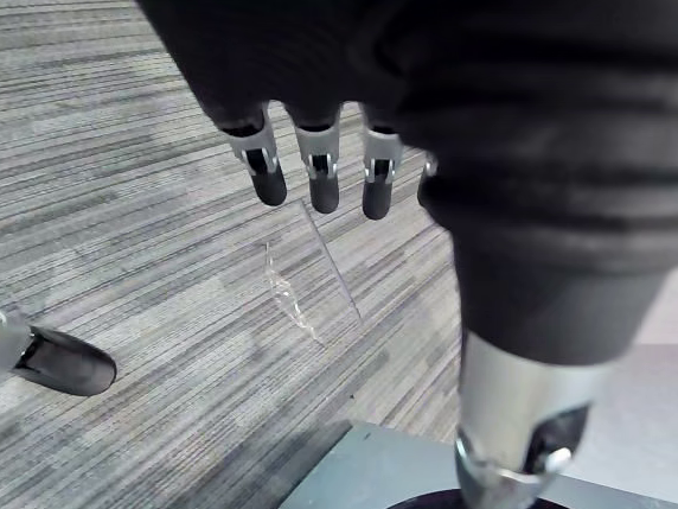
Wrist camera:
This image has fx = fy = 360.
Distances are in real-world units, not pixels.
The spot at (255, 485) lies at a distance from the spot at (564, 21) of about 0.68 meters.
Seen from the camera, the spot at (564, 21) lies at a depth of 0.03 meters.
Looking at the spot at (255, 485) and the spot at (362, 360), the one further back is the spot at (362, 360).
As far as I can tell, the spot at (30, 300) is 0.46 meters from the camera.
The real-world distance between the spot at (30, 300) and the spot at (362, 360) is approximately 0.54 meters.
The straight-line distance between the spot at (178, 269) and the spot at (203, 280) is 0.04 meters.
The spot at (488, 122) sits 0.04 meters from the camera.
